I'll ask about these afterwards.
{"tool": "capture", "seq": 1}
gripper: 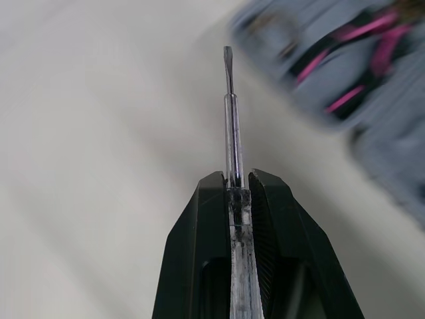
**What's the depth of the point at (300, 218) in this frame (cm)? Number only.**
7

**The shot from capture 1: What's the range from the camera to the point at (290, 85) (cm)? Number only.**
19

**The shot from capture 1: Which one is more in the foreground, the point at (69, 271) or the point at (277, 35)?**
point at (69, 271)

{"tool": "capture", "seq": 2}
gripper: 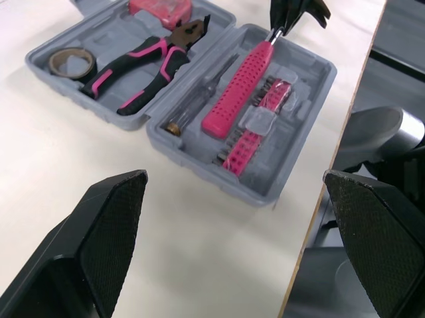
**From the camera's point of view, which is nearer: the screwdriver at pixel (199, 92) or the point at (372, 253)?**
point at (372, 253)

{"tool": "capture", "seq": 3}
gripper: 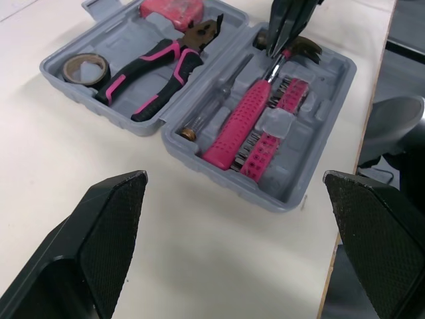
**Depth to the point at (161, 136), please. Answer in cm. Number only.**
22

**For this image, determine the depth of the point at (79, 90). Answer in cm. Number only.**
22

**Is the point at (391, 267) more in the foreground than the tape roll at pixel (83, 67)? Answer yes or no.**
yes

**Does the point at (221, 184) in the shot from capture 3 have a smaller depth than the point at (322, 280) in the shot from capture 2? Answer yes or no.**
yes

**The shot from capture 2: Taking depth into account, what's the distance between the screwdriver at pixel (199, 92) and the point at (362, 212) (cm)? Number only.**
19

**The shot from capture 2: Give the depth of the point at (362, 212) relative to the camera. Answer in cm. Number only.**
8

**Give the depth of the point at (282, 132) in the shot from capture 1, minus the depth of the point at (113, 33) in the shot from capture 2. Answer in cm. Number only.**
-8

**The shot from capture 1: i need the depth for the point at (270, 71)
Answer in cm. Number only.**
19

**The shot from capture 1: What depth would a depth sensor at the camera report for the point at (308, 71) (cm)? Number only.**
20

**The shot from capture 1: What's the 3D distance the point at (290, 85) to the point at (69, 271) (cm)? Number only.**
20

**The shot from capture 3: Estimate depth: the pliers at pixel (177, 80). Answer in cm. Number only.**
24

